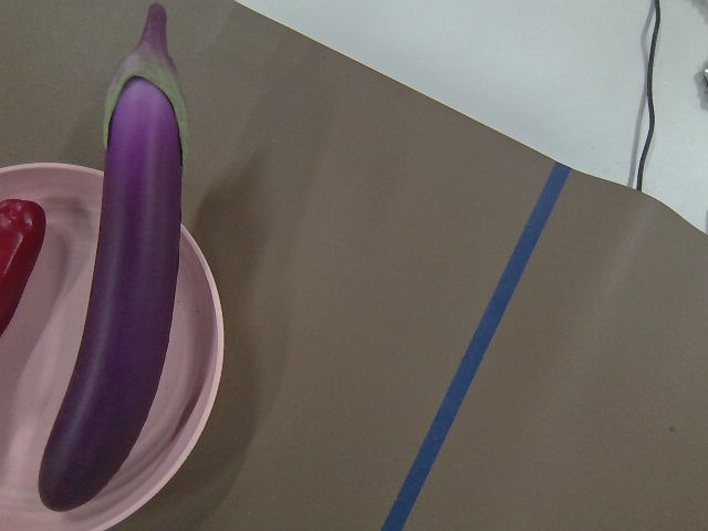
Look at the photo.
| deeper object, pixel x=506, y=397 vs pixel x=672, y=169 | pixel x=672, y=169 |
